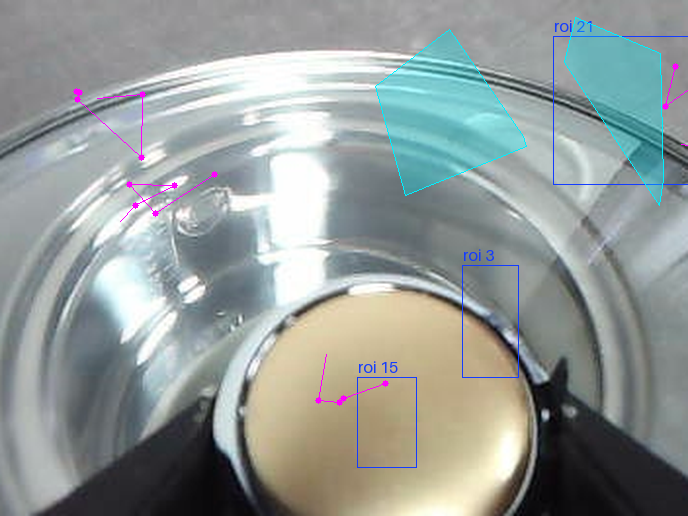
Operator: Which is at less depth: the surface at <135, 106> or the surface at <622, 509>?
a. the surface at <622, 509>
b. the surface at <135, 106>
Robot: a
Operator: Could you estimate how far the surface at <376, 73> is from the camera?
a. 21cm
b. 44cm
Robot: a
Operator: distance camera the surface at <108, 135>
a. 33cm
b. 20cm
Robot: b
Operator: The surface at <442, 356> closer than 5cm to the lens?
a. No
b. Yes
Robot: a
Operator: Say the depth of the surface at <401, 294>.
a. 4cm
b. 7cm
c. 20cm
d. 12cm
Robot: d
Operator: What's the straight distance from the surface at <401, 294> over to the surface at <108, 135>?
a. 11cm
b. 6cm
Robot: a
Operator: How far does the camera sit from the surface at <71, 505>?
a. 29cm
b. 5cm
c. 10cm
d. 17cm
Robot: c
